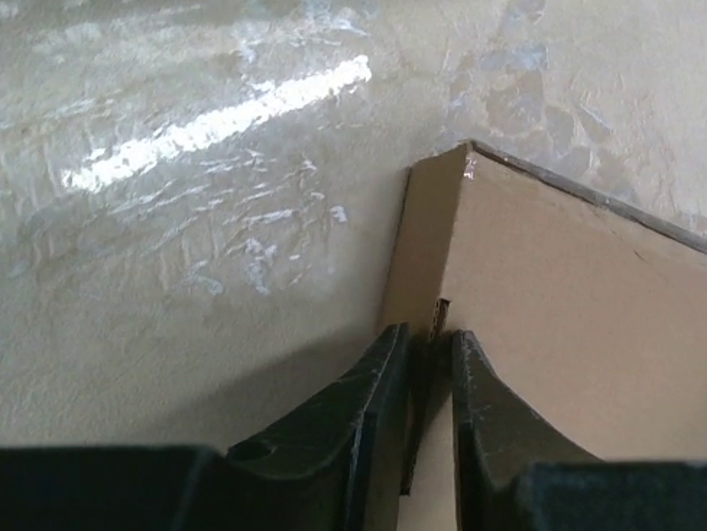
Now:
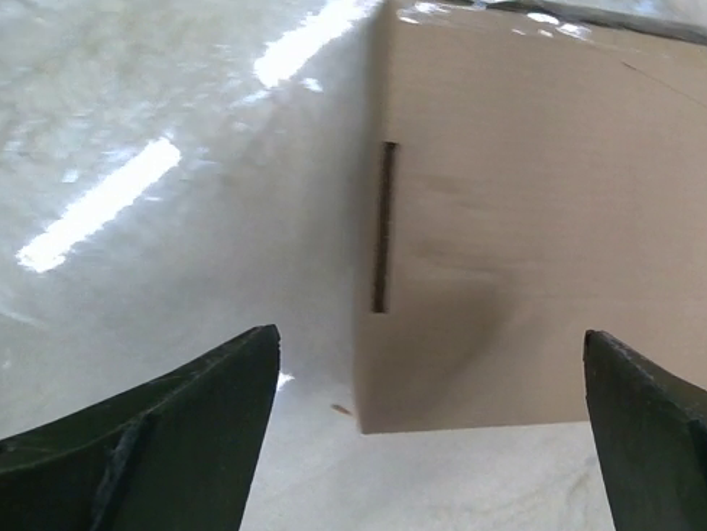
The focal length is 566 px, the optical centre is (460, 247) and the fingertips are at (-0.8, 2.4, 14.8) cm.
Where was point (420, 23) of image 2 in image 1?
[483, 183]
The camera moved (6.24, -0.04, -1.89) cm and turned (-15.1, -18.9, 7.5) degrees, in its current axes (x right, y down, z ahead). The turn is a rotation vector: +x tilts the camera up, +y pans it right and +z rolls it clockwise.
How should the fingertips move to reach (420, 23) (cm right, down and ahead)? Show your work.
Match in image 1: (483, 183)
Lens distortion: small
Corrected for the turn = (483, 183) rotated by (15.1, 18.9, -7.5) degrees = (668, -5)
Disparity in x = 668 - 420 = 248 px
Pixels from centre = 668 - 460 = 208 px
Depth = (focal length * move right - pixels from centre * move ahead) / disparity = (566 * 6.24 - 208 * (-1.89)) / 248 = (3531.84 - (-393.12)) / 248 = 3924.96 / 248 = 15.8 cm
Right of the camera = (x - centre x) * depth / focal length = (420 - 460) * 15.8 / 566 = -1.1 cm
Down from the camera = (y - centre y) * depth / focal length = (23 - 247) * 15.8 / 566 = -6.3 cm
From the fingertips = (right, down, depth) - fingertips = (-1.1, -6.3, 15.8) - (-0.8, 2.4, 14.8) = (-0.3, -8.7, 1.0) cm
Between the fingers? no
